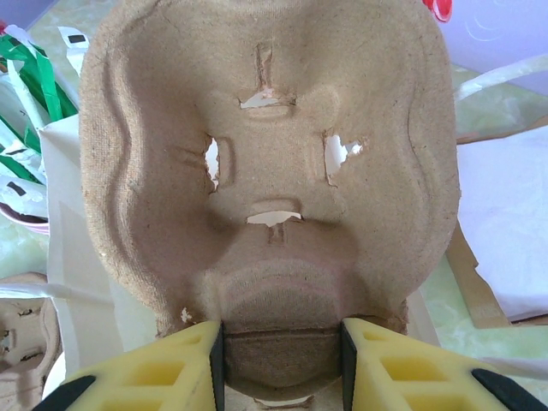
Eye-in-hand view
need distance the surface at <448, 163> to the surface at <117, 198>
Give it in centimetres. Leave out the unit.

9.0

How do the surface at <278, 361> and the surface at <225, 84> compare, which is closer to the camera?

surface at <278, 361>

Camera-to-surface at <167, 377> range? Give it in centimetres. Leave out the unit.

7.1

